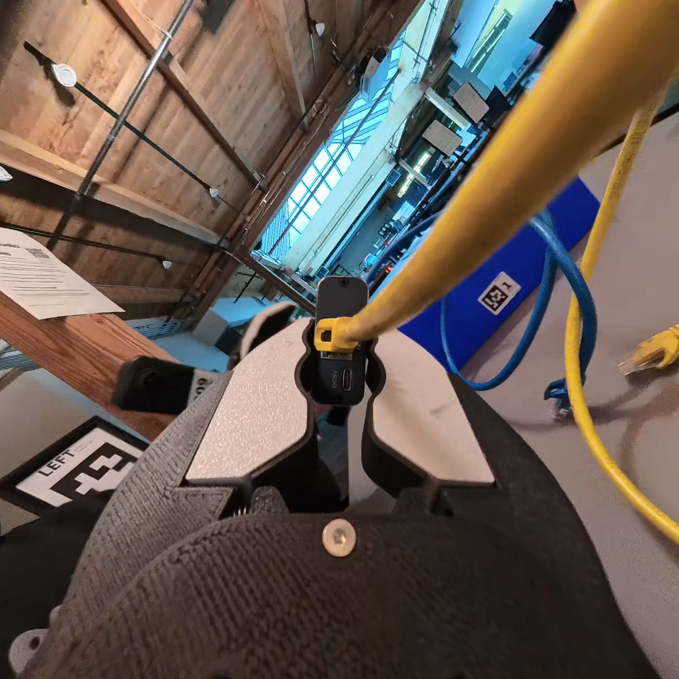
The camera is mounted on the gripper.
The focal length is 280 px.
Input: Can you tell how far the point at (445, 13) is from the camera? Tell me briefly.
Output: Roughly 475.6 cm.
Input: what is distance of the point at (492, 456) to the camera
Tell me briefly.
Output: Close to 6.8 cm.
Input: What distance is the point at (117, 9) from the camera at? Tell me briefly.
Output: 194.8 cm, roughly.
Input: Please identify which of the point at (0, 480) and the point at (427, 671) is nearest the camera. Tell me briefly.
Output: The point at (427, 671), I think.
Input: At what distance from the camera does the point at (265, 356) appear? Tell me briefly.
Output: Around 10.0 cm.
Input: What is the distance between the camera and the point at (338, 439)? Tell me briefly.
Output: 246.0 cm, roughly.
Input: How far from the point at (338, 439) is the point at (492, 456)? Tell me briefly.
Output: 253.3 cm or so.
